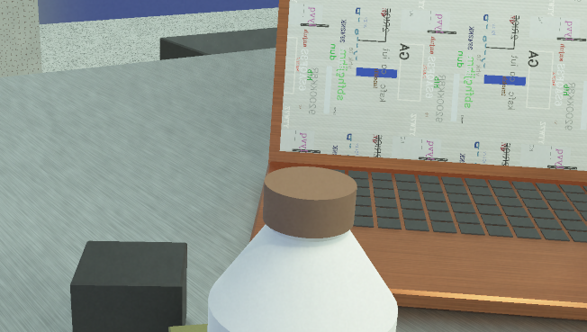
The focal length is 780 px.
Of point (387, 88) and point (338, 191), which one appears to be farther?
point (387, 88)

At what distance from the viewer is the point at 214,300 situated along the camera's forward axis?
0.259 m

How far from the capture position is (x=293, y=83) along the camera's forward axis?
66.1 centimetres

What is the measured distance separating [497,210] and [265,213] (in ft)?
1.203

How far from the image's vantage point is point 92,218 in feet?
1.841

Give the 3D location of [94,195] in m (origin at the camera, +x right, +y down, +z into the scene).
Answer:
(-0.154, 0.023, 0.601)

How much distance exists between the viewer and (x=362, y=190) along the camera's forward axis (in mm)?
606

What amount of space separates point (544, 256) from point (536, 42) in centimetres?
21.8

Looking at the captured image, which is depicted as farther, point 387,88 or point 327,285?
point 387,88

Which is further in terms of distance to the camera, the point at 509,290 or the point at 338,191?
the point at 509,290

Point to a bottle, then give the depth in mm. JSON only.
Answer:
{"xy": [302, 301], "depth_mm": 241}

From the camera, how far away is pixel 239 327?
9.64 inches

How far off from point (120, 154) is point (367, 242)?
276mm

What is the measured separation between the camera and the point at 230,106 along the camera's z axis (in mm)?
861

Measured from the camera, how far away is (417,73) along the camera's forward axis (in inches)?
25.92

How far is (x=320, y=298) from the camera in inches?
9.52

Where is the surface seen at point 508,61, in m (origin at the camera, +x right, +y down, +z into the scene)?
(0.178, -0.086, 0.656)

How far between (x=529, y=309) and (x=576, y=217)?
5.72 inches

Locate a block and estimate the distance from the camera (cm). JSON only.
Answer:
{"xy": [128, 300], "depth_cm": 38.4}

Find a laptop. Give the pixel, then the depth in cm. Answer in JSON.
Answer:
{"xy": [478, 130], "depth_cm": 65.7}
